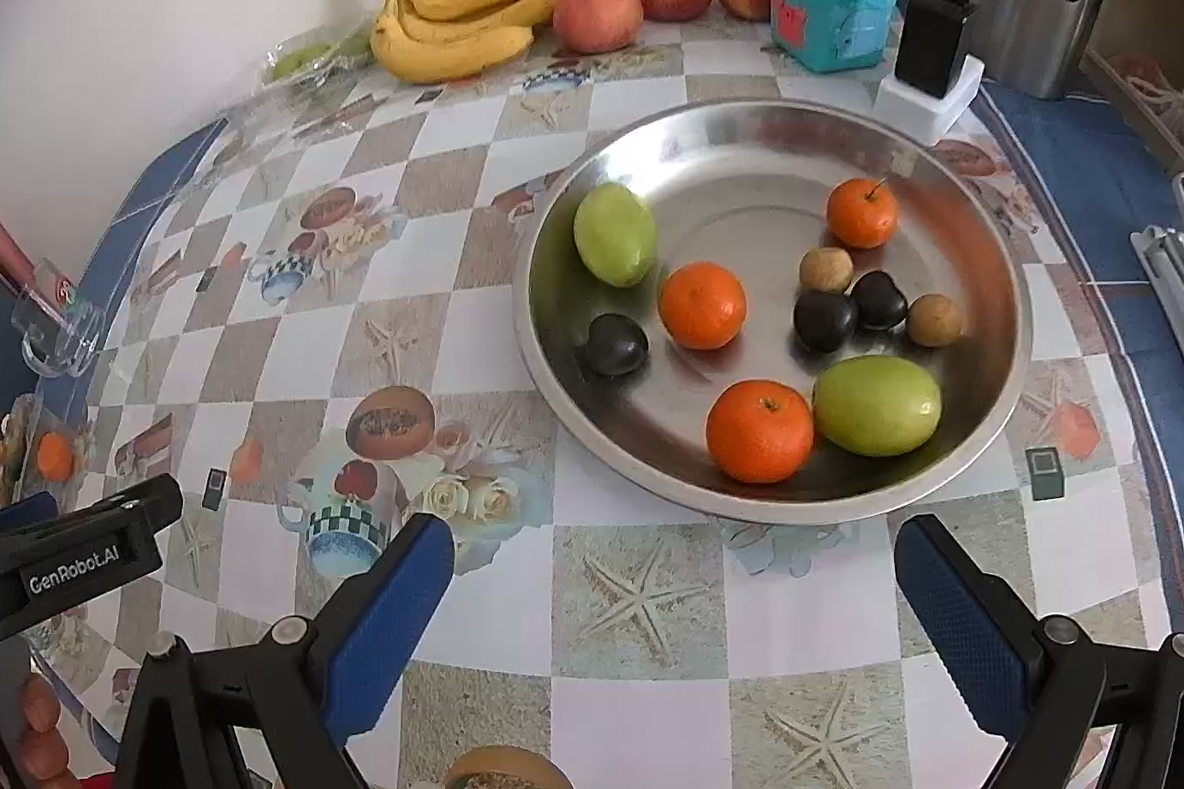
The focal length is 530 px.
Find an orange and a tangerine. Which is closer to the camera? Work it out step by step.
Orange: pixel (760, 430), depth ≈ 17.9 cm
Tangerine: pixel (860, 210), depth ≈ 23.3 cm
Compare the depths: 17.9 < 23.3
Closer: orange
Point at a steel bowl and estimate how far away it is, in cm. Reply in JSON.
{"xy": [737, 180], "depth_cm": 28.0}
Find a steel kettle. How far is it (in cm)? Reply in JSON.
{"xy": [1026, 52], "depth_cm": 30.8}
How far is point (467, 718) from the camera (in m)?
0.16
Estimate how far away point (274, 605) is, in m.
0.18
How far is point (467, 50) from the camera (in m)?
0.35
